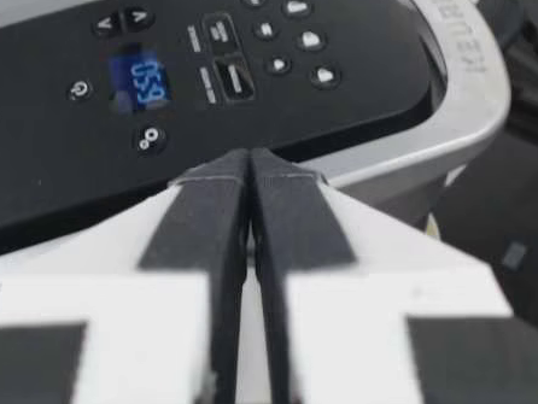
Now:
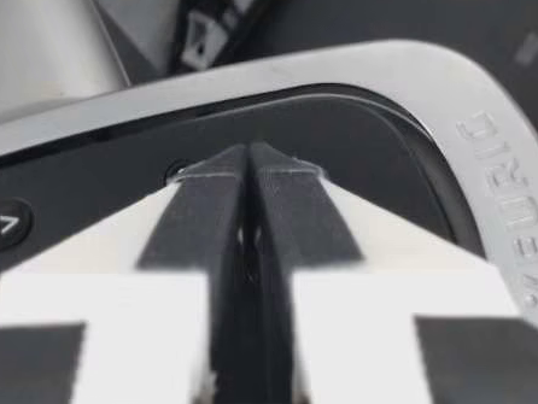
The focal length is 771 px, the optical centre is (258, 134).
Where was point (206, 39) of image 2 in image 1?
hidden
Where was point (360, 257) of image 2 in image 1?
on the gripper
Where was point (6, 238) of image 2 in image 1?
[139, 27]
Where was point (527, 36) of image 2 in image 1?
hidden
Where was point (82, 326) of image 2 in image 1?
on the gripper
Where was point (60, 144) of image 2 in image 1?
out of view
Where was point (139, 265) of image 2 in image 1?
on the gripper
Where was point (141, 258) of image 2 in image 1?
on the gripper
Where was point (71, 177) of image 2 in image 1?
out of view
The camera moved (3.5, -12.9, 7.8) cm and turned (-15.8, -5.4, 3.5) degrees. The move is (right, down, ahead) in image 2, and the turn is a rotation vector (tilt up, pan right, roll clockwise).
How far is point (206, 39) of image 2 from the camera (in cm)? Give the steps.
In image 1: hidden, so can't triangulate
Depth by eye ≈ 48.3 cm
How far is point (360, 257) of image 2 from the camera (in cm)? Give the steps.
In image 1: it moves with the camera, so can't triangulate
Depth by eye ≈ 7.4 cm
